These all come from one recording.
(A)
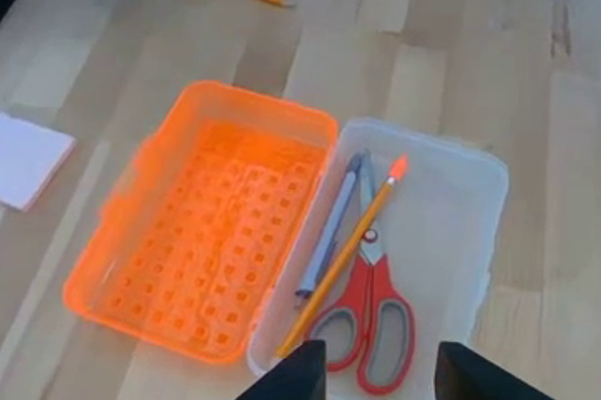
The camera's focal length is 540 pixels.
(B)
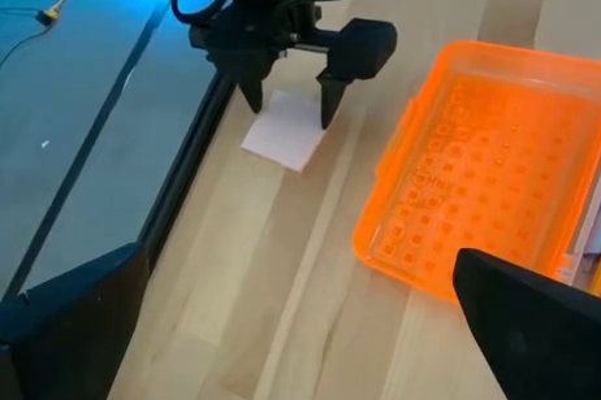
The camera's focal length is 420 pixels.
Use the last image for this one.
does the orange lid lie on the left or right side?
right
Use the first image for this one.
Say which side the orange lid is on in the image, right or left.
left
